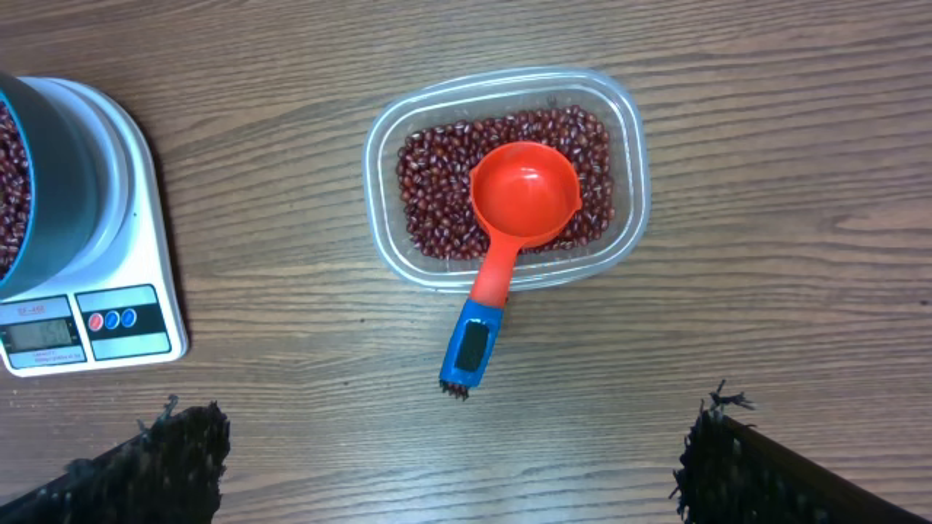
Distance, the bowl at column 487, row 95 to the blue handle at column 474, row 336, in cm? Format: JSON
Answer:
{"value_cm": 13.7}
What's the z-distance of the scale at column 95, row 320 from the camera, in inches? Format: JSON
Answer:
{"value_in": 14.2}
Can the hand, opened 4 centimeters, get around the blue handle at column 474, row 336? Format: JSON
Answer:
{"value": true}
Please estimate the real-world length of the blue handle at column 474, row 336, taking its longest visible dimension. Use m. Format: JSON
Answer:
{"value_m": 0.044}
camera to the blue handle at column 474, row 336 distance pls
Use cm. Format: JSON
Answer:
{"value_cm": 25.6}
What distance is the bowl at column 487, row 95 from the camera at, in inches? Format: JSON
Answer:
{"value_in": 10.7}
